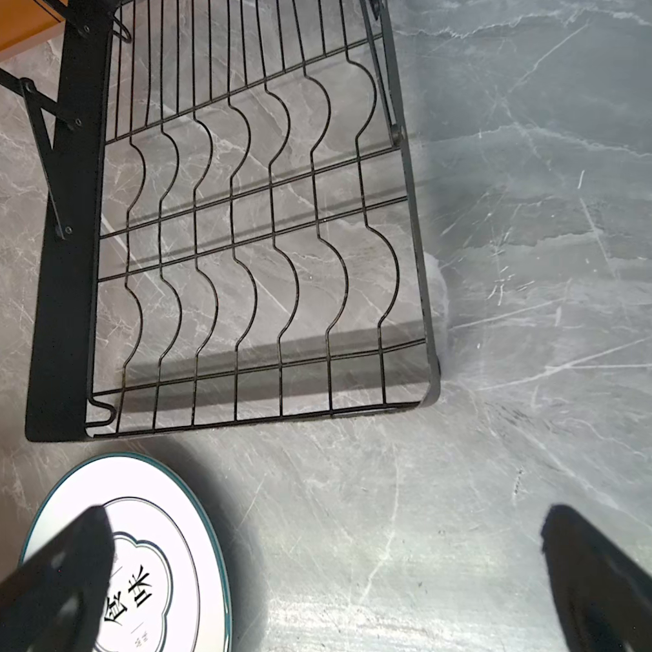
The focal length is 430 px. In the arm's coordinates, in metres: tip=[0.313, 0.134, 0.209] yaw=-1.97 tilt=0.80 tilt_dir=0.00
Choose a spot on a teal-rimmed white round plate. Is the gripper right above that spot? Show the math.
Teal-rimmed white round plate: pixel (163, 637)
Going straight down, the gripper lands at: (448, 448)
Offset right in the image ~ -0.212 m
Offset up in the image ~ -0.130 m
Image right, in the arm's axes = (cos(yaw), sin(yaw)) = (cos(-1.97), sin(-1.97)) = (-0.389, -0.921)
Image up, in the arm's axes = (-sin(yaw), cos(yaw)) = (0.921, -0.389)
Move = offset right * image right + offset up * image up = -0.212 * (-0.389, -0.921) + (-0.130) * (0.921, -0.389) = (-0.037, 0.246) m
Goal = tip + move = (0.313, 0.134) + (-0.037, 0.246) = (0.276, 0.380) m
Length of the move = sqrt((-0.037)**2 + 0.246**2) = 0.249 m
Lined up (within 0.02 m)? 0.249 >= 0.02, so no
